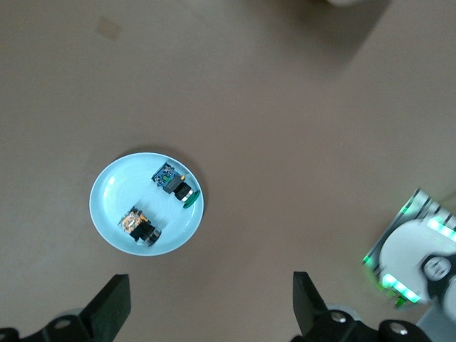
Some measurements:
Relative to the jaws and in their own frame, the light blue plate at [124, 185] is 16.7 cm to the left, 1.7 cm up and 29.9 cm forward.
